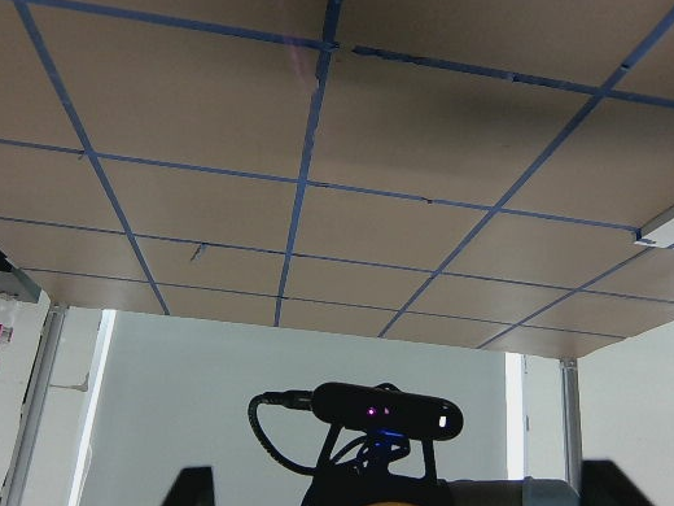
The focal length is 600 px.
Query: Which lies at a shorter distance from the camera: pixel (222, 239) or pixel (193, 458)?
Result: pixel (222, 239)
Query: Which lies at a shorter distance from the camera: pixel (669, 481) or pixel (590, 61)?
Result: pixel (590, 61)
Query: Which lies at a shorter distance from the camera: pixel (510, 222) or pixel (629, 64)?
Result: pixel (629, 64)
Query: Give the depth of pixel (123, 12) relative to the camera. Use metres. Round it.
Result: 0.47
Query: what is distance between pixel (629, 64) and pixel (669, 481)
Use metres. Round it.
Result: 2.54
